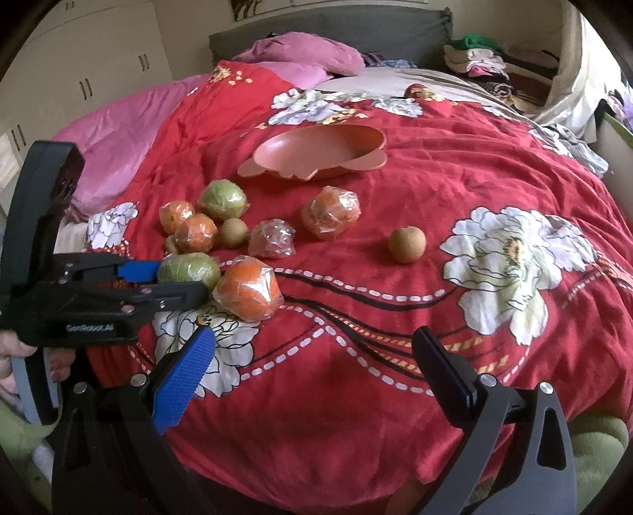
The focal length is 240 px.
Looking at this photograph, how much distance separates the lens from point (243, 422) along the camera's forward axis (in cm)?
11.7

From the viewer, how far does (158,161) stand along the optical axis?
1.225ft

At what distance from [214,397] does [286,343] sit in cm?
6.1

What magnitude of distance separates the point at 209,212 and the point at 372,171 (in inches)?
6.40

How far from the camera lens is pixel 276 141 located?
29.3 cm

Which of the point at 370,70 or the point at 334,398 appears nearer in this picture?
the point at 334,398

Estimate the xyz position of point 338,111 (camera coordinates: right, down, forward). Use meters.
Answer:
(0.049, -0.286, 0.399)

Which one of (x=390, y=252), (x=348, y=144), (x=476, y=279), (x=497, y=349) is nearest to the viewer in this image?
(x=497, y=349)

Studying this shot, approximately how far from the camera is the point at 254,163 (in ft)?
0.83

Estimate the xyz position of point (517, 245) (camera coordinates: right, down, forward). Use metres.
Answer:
(0.146, -0.011, 0.128)

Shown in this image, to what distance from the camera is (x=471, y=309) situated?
11.9cm

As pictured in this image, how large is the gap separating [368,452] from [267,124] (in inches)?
18.65

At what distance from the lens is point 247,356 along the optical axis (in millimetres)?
134

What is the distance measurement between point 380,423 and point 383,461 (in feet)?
0.09

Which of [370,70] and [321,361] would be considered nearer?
[321,361]

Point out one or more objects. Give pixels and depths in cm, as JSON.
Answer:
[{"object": "lone brown fruit", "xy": [406, 244], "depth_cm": 14.9}]

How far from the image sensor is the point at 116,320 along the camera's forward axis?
0.288 feet

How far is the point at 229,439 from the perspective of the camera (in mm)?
114
